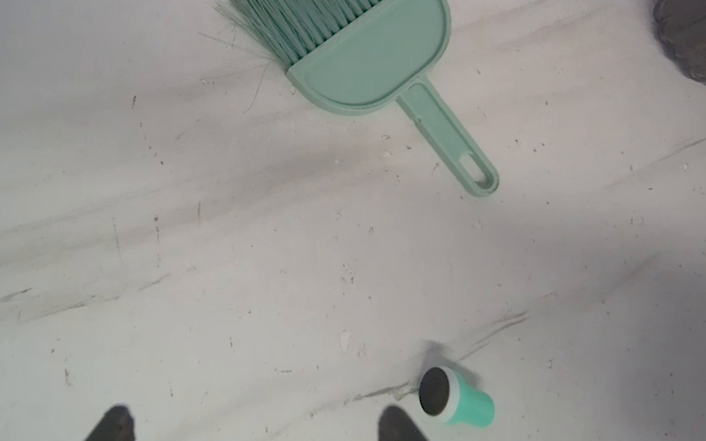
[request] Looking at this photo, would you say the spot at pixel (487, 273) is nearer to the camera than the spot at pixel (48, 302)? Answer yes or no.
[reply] no
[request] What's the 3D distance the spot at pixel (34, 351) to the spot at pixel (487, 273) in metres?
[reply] Somewhere around 0.259 meters.
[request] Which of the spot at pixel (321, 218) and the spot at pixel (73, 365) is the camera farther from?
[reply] The spot at pixel (321, 218), I'd say.
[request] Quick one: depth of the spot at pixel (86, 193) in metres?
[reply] Estimated at 0.239 meters.
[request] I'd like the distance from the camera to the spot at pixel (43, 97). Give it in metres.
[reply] Roughly 0.237 meters from the viewpoint.
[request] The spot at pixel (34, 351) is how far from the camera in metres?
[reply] It's about 0.223 meters away.
